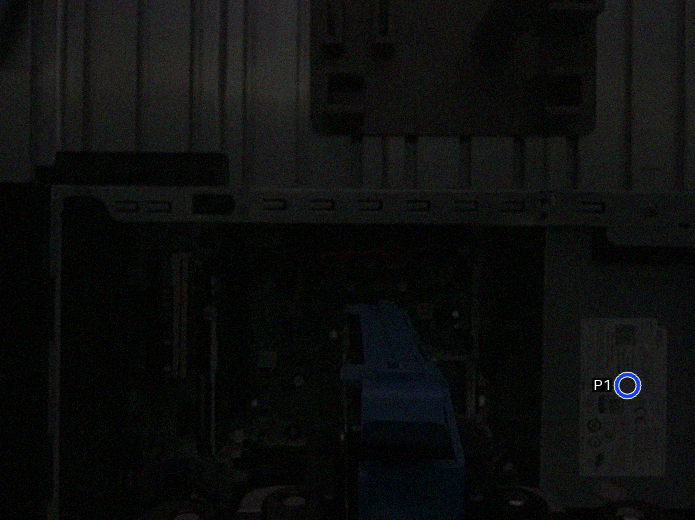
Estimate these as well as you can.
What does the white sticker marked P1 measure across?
4.2 cm
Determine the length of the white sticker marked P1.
7.7 cm
